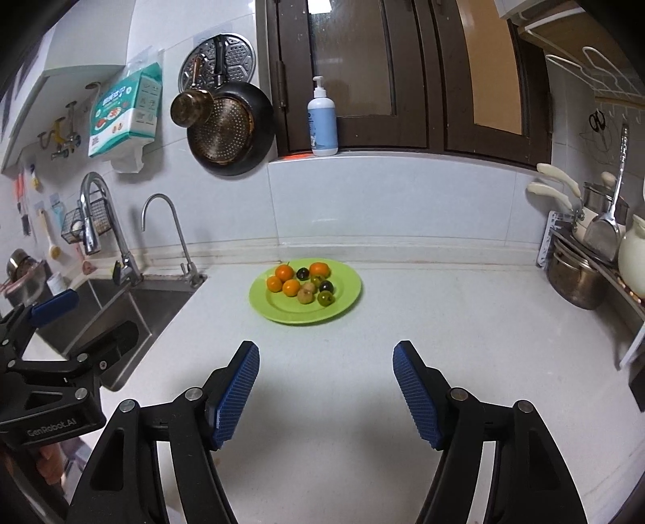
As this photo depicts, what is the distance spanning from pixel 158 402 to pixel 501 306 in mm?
622

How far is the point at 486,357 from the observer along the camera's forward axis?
307 millimetres

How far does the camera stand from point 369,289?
48.8cm

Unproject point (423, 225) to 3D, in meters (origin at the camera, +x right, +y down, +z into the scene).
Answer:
(0.223, -0.119, 0.529)

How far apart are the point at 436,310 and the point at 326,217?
31.1 cm

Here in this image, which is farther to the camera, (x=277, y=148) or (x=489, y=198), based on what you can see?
(x=277, y=148)

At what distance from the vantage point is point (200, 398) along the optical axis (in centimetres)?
7.0

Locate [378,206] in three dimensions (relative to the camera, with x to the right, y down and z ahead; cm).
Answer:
(11.5, -15.6, 52.3)

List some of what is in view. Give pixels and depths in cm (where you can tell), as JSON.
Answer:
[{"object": "green plate", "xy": [346, 298], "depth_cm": 44.5}, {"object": "pot rack", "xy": [610, 273]}]

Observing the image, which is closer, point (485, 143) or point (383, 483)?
point (383, 483)

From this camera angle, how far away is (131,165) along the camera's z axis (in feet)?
1.527

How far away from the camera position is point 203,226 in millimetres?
601

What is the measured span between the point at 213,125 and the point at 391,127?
0.394 m

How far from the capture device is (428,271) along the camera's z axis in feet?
1.728

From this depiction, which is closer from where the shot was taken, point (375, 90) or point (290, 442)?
point (290, 442)

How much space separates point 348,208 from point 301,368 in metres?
0.355

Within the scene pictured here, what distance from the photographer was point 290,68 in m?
0.423

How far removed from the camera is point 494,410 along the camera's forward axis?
0.210ft
